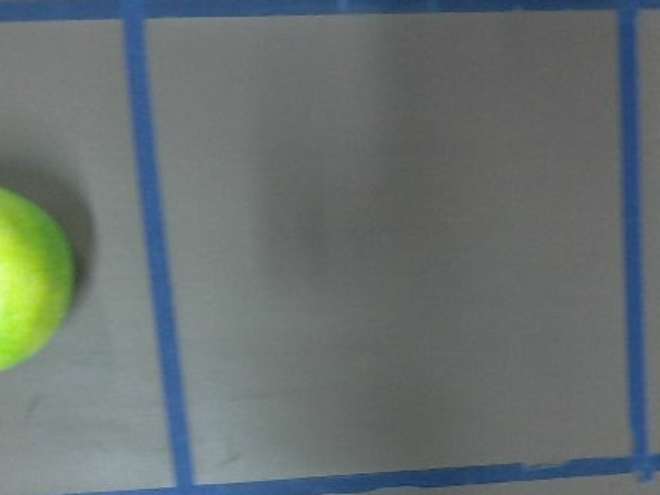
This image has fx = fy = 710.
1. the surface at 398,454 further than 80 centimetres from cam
No
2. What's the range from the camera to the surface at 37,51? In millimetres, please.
339 millimetres
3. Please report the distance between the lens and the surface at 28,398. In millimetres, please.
351 millimetres
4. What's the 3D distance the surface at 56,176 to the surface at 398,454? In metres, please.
0.219 metres
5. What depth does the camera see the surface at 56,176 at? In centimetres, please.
34.4 centimetres
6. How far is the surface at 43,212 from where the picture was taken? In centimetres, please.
33.9 centimetres
